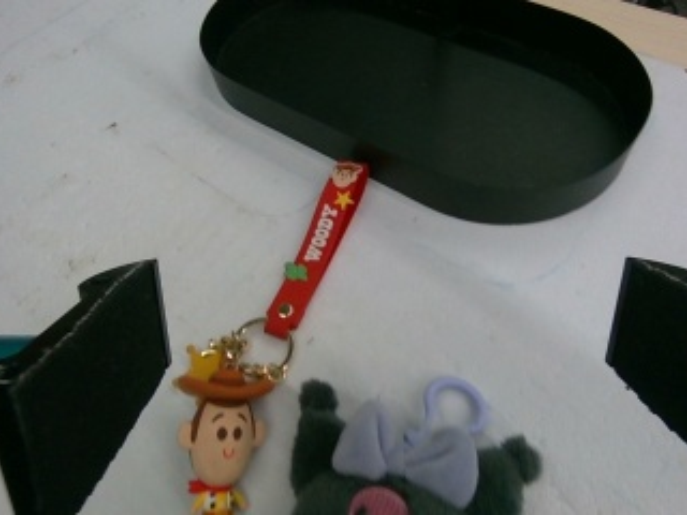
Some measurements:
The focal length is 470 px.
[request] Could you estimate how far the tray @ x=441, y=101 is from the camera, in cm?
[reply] Roughly 30.0 cm from the viewpoint.
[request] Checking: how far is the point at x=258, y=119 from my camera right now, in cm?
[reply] Estimated at 30.5 cm.
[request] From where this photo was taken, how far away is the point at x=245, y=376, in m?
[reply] That's 0.197 m.
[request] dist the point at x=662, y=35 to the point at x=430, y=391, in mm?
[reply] I get 323 mm.
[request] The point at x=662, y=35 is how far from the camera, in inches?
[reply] Looks like 13.4 in.
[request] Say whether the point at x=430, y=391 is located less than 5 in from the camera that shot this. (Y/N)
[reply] N
